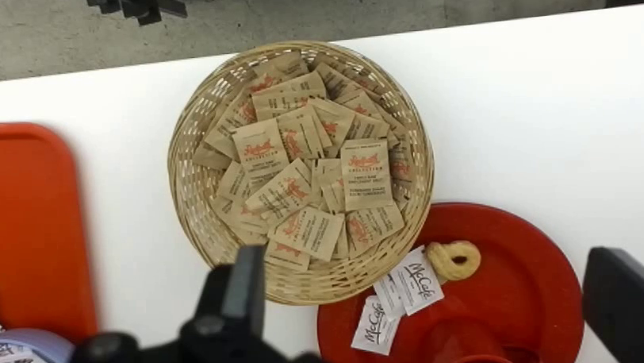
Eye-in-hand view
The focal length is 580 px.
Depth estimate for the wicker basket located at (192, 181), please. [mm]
536 mm

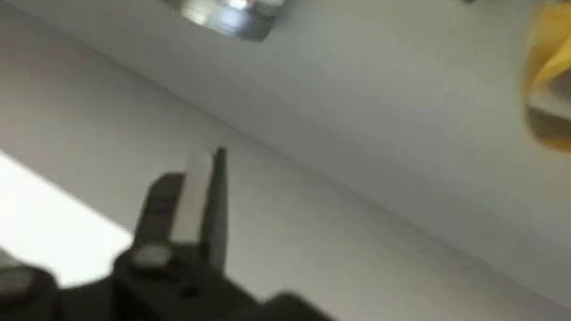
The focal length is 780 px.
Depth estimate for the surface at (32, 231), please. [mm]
379 mm

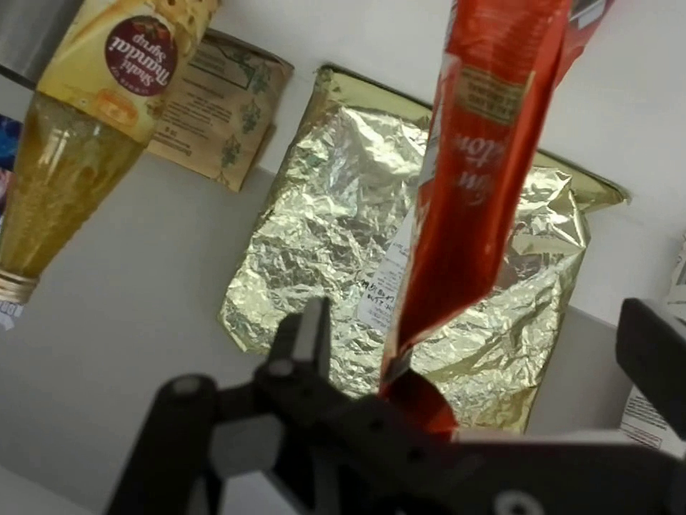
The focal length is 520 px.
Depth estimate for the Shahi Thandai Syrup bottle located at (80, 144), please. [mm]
374 mm

